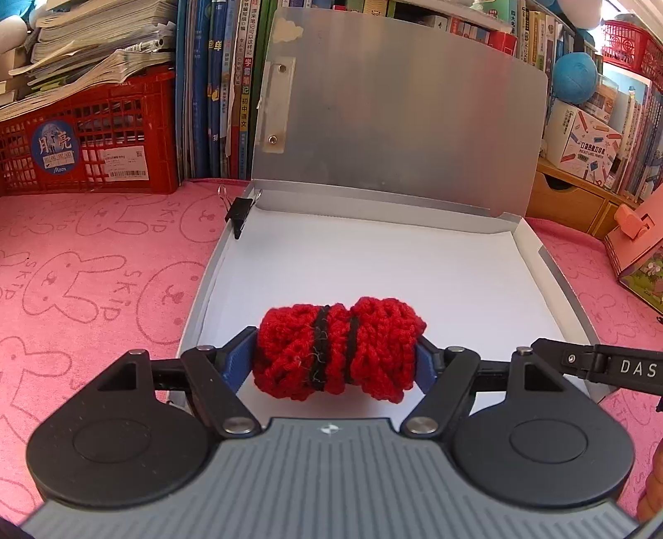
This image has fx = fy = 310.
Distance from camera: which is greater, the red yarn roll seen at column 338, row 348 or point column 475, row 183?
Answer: point column 475, row 183
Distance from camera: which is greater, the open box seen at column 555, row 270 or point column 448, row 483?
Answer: open box seen at column 555, row 270
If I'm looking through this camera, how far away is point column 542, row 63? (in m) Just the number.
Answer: 0.292
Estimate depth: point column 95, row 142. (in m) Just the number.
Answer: 0.266
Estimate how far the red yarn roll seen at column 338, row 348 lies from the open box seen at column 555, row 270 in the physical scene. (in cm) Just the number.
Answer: 25.1
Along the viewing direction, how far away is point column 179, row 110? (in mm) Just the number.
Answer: 272
